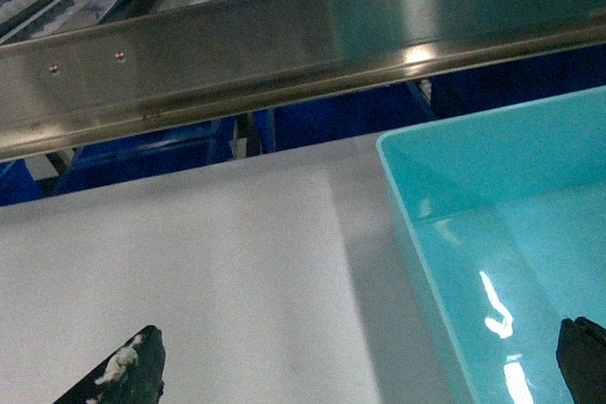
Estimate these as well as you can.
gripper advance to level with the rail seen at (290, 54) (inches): 14.5
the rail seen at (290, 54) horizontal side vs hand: left
